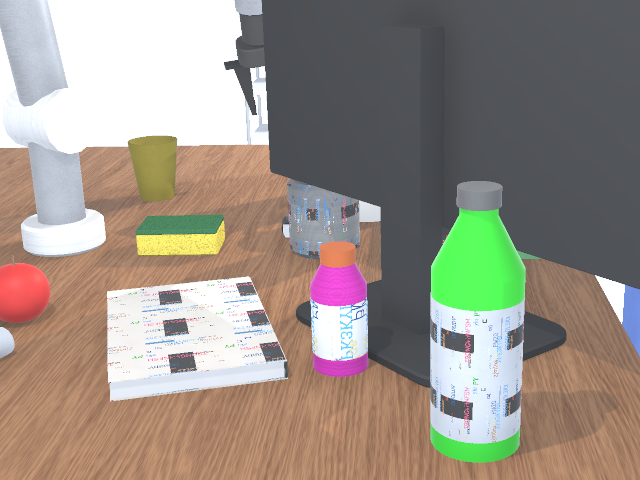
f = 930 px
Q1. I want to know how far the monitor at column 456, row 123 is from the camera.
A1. 78.5 cm

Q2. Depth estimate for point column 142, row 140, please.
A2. 137.7 cm

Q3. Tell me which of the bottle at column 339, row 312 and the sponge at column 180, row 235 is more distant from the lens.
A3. The sponge

